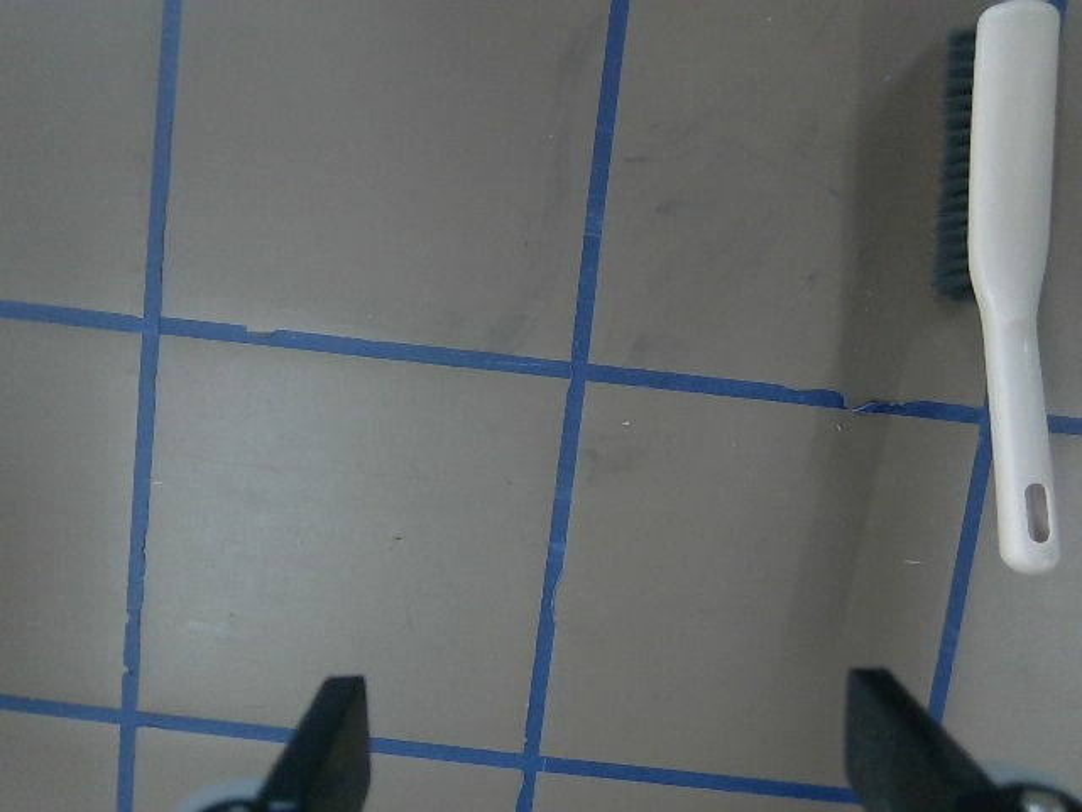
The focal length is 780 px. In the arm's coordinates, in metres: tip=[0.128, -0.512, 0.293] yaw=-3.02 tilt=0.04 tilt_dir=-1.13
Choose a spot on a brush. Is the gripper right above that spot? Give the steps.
Brush: at (1001, 66)
Where the gripper would land: (573, 478)
Gap right in the image ≈ 0.209 m
Gap up in the image ≈ 0.208 m
Image right, in the arm's axes = (cos(yaw), sin(yaw)) = (cos(-3.02), sin(-3.02)) = (-0.993, -0.121)
Image up, in the arm's axes = (-sin(yaw), cos(yaw)) = (0.121, -0.993)
Move = gap right × image right + gap up × image up = 0.209 × (-0.993, -0.121) + 0.208 × (0.121, -0.993) = (-0.182, -0.232) m
Target = tip + move = (0.128, -0.512) + (-0.182, -0.232) = (-0.054, -0.744) m
Distance to move = √((-0.182)² + (-0.232)²) = 0.295 m
Lined up (within 0.02 m)? 0.295 ≥ 0.02, so no
